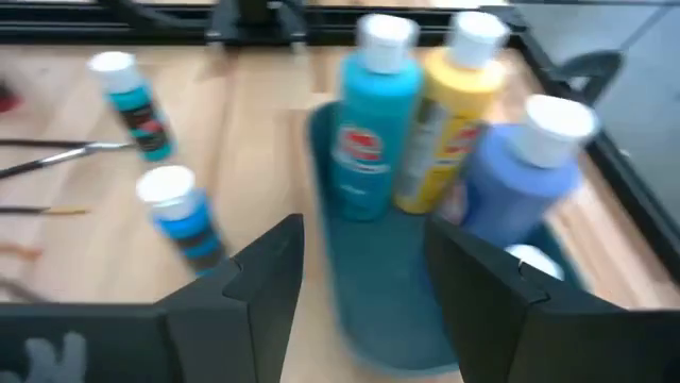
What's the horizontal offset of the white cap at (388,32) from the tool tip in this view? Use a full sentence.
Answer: The off-center distance of the white cap at (388,32) from the gripper centerline is 1.7 centimetres right.
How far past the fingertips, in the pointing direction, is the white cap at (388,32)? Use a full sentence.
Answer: Looking down the gripper's axis, the fingertips are behind the white cap at (388,32) by 10.7 centimetres.
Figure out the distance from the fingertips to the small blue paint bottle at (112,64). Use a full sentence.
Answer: Measured from the fingertips, the small blue paint bottle at (112,64) is 26.7 centimetres away.
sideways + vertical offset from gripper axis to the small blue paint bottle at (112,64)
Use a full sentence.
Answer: The in-plane displacement from the gripper axis to the small blue paint bottle at (112,64) amounts to 18.4 centimetres left and 5.6 centimetres up.
